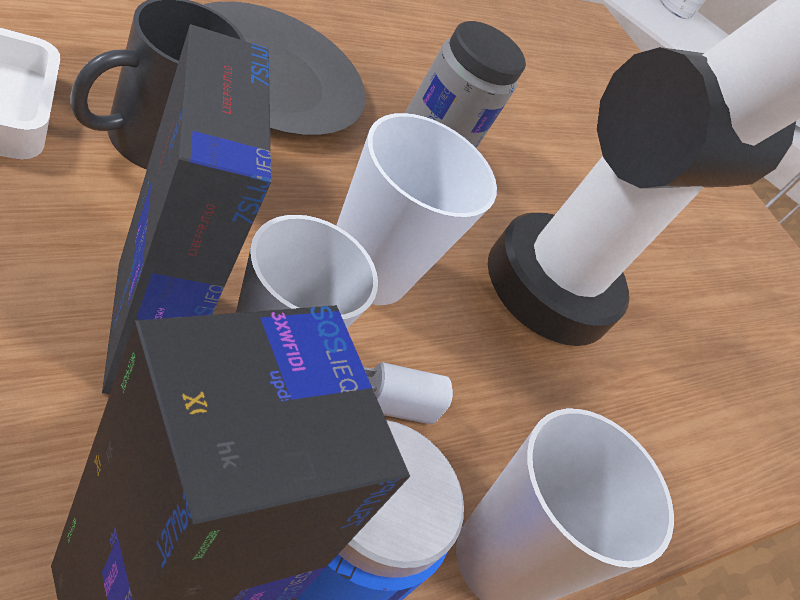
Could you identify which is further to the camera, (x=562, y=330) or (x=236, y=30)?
(x=562, y=330)

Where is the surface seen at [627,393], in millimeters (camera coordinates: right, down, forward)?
(174, 72, 643)

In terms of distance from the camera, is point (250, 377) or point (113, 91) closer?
point (250, 377)

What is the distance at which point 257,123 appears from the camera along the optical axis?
0.367m

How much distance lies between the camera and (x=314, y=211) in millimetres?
619

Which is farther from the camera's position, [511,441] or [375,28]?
[375,28]

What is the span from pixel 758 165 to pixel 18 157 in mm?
475

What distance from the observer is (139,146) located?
0.560m

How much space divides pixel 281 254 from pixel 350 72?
0.929 feet

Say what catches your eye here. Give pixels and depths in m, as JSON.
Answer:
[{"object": "box", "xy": [196, 188], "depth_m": 0.347}]

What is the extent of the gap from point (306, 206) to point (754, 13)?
2312 millimetres

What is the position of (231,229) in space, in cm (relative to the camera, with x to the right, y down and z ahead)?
(-7.4, -3.1, 36.8)

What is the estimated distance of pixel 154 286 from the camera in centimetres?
39.2

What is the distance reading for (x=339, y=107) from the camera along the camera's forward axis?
693 millimetres

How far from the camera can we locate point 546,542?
41.0cm

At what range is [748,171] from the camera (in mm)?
547

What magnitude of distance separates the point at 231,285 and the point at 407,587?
247 mm

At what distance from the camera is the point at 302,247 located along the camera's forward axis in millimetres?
505
